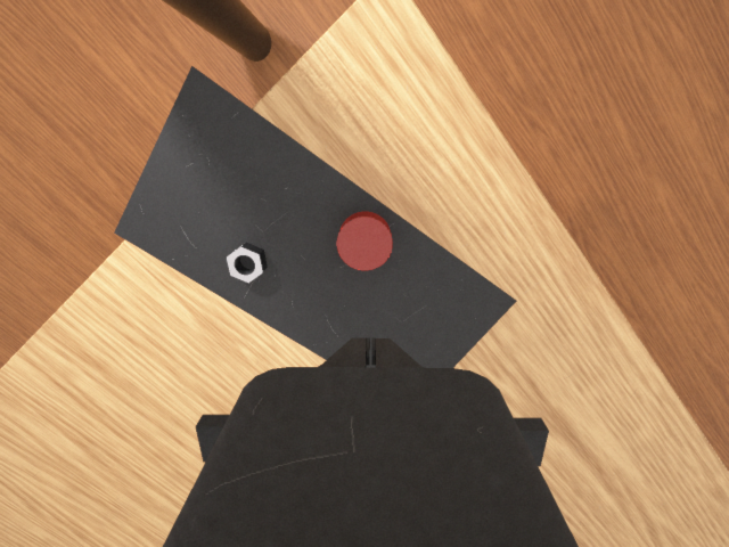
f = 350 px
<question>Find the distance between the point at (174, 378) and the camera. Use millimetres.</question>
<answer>Maybe 493 mm.</answer>
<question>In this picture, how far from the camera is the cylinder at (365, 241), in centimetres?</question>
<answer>I'd say 38.6 cm.</answer>
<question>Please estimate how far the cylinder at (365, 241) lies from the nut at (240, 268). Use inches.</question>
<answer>I get 6.1 in.</answer>
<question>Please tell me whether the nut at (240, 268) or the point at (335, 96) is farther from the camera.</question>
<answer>the nut at (240, 268)</answer>
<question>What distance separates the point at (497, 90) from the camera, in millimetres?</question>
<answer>It's about 956 mm away.</answer>
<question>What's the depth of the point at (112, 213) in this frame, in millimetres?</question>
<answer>Maybe 1091 mm.</answer>
